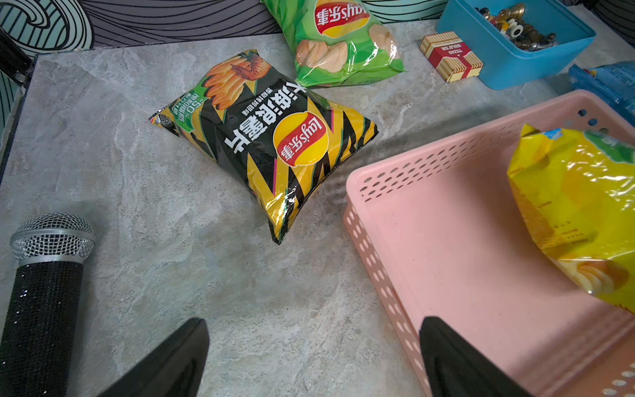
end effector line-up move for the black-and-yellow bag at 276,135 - 0.037m left and 0.042m up
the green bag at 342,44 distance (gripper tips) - 0.318m
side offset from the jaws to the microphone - 0.214m left
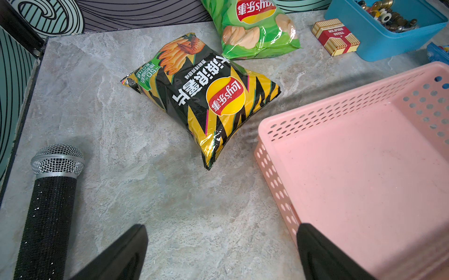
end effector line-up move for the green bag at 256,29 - 0.064m right and 0.131m up
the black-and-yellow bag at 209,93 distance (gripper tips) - 0.174m
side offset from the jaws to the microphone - 0.201m left
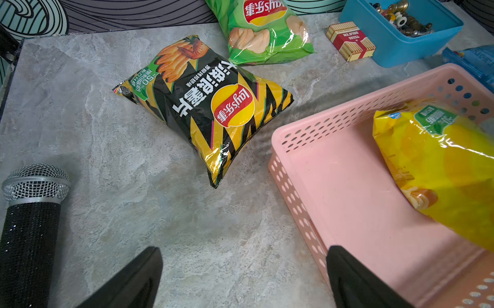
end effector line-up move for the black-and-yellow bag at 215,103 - 0.037m left and 0.045m up
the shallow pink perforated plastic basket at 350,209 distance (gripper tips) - 0.216m
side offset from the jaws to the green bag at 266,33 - 0.038m right
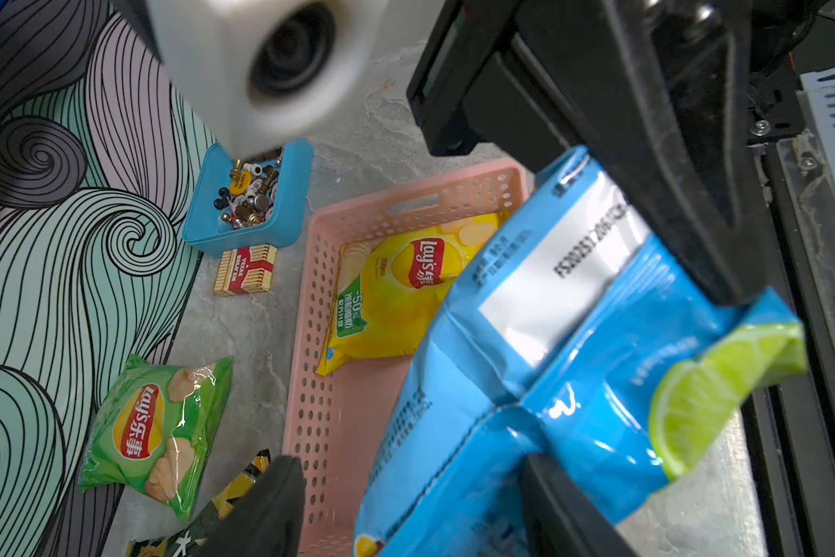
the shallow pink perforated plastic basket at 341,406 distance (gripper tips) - 0.348m
